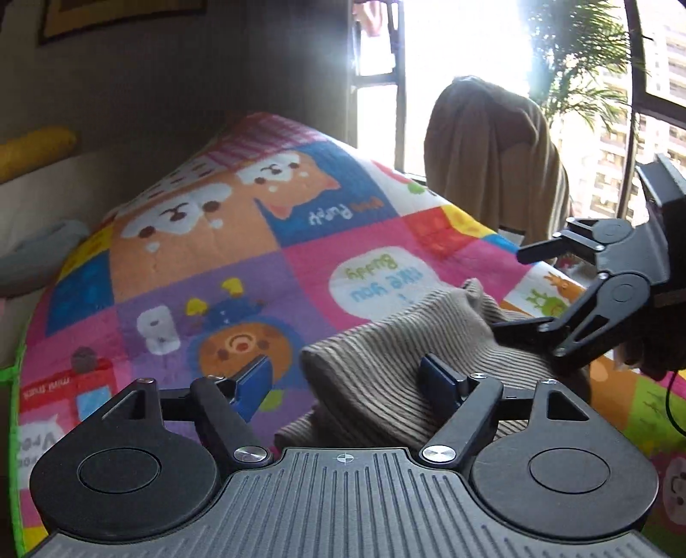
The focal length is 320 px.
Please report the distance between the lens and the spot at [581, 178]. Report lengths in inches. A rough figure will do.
Maybe 60 inches.
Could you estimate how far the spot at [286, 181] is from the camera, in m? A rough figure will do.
About 0.42 meters from the camera.
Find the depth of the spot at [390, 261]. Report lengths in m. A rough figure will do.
Roughly 0.41 meters from the viewpoint.
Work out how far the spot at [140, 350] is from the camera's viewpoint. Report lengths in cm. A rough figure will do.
The spot at [140, 350] sits about 25 centimeters away.
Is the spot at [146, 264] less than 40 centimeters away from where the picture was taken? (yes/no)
Yes
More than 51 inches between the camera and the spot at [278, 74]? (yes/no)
No
